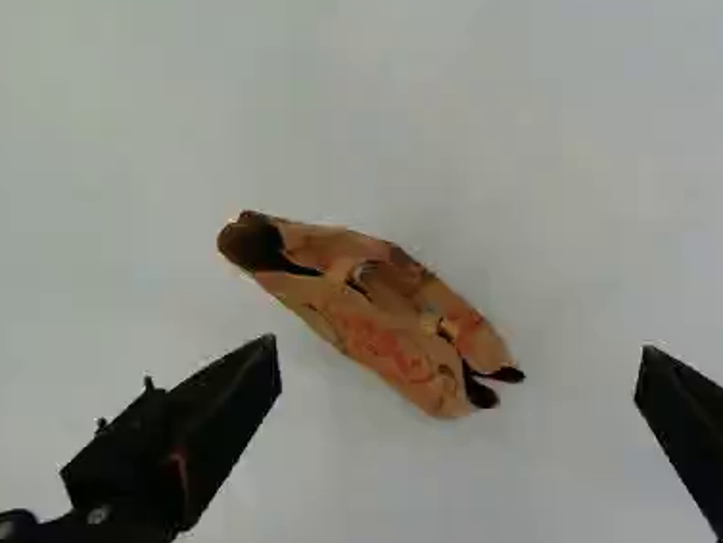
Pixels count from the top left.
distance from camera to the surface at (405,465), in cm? That's 81 centimetres.
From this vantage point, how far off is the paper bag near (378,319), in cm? Approximately 54 centimetres.
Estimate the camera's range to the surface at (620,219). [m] 0.77 metres, roughly.
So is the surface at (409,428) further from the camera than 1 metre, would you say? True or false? False.
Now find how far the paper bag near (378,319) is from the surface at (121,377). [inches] ~23 inches
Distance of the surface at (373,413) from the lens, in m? It's about 0.83 metres away.
